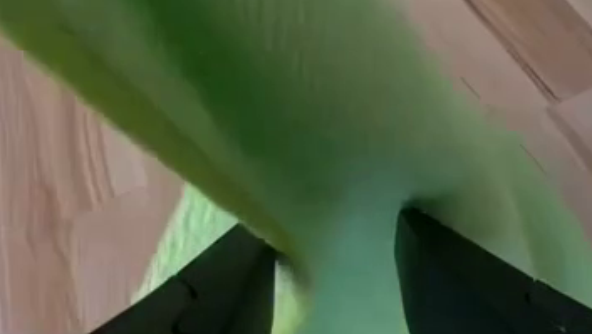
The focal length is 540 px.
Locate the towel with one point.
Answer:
[341, 281]

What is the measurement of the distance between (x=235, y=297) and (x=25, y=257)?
0.195 m

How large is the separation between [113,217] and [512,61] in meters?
0.182

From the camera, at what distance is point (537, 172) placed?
0.685 ft

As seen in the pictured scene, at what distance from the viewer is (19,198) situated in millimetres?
243

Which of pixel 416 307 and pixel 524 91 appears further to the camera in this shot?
pixel 524 91

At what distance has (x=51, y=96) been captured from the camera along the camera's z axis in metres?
0.264

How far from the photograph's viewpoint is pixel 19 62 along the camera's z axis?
279 mm

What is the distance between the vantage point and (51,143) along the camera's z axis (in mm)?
250

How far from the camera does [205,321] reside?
64 mm

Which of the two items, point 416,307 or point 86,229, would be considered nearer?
point 416,307

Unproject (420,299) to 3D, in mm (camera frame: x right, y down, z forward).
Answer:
(21, 22, 92)

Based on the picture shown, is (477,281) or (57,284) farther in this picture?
(57,284)

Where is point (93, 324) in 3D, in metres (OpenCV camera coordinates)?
(-0.078, 0.060, 0.210)

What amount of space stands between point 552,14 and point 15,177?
0.834ft

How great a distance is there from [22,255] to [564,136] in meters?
0.228

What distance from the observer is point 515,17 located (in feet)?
0.791

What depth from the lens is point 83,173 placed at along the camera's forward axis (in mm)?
241
